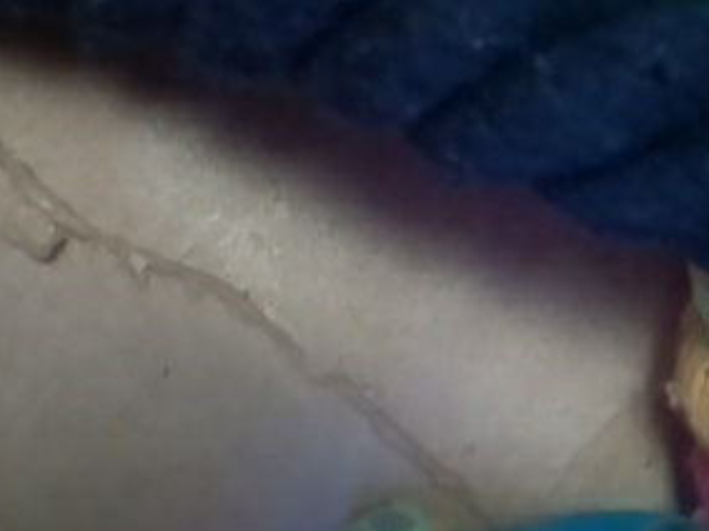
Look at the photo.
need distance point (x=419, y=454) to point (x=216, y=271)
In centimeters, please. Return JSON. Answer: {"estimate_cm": 2.6}
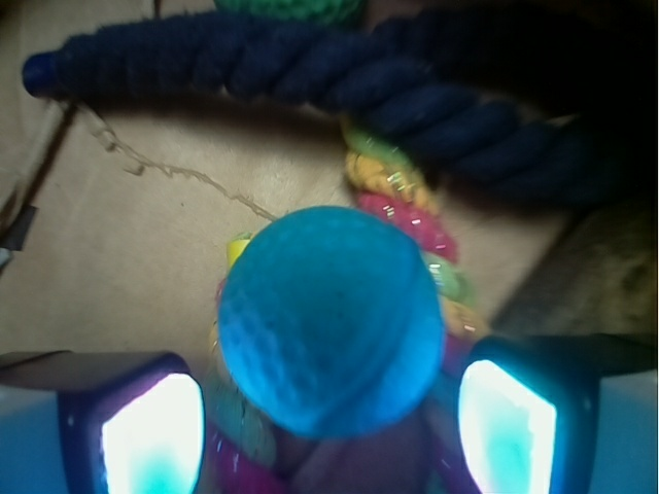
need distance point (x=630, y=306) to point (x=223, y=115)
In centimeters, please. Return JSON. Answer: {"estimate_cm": 10.9}
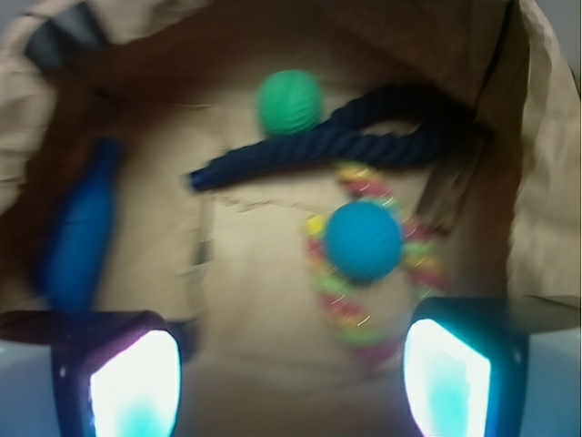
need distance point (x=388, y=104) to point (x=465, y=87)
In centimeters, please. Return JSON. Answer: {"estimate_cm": 4.8}
